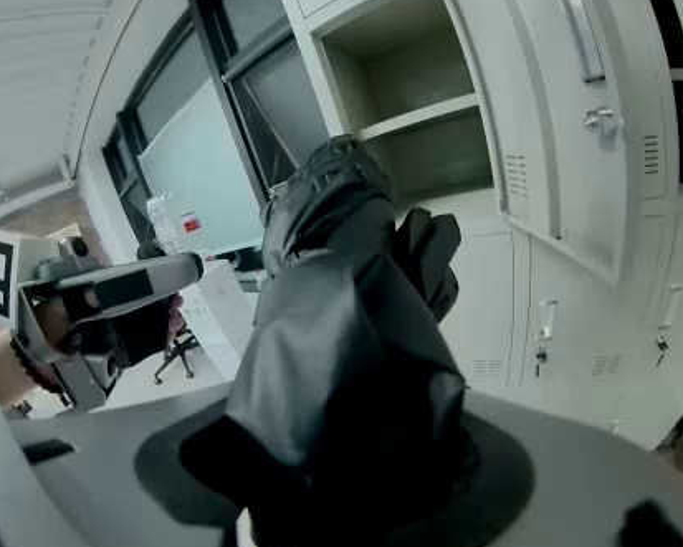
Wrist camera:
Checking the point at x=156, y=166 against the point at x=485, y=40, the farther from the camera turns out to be the point at x=156, y=166.
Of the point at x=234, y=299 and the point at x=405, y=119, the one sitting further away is the point at x=234, y=299.
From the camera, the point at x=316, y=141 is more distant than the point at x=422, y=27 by 35 inches.
